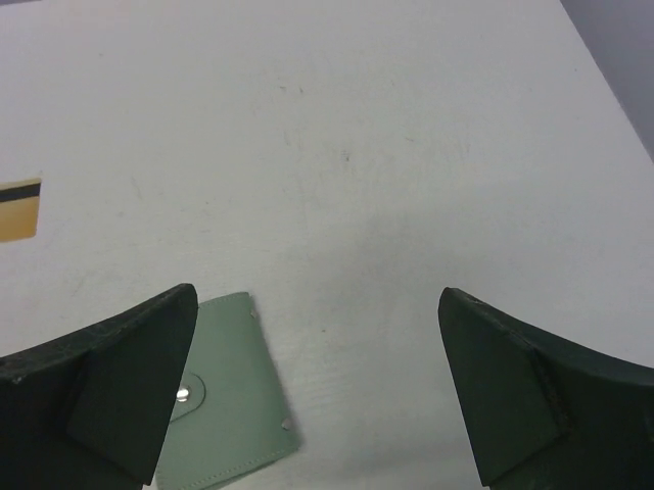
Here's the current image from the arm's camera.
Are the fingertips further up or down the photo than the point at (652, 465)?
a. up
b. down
a
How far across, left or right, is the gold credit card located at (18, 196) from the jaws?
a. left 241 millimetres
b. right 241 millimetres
a
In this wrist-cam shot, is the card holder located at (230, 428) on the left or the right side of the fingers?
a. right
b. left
b
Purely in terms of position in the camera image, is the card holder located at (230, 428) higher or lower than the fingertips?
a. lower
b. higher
a
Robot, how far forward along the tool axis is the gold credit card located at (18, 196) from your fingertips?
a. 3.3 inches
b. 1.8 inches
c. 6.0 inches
c
